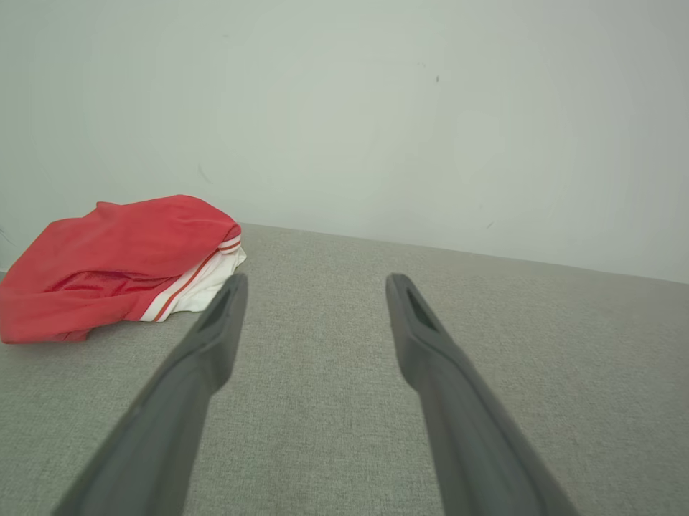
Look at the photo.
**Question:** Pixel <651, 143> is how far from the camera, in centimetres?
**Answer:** roughly 64.3 centimetres

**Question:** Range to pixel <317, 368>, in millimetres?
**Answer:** roughly 276 millimetres

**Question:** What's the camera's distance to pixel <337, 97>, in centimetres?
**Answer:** roughly 57.5 centimetres

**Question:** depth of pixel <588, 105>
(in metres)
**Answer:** roughly 0.606 metres

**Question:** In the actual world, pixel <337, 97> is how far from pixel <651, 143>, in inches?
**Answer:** roughly 22.2 inches

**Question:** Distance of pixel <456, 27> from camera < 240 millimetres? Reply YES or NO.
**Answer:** NO

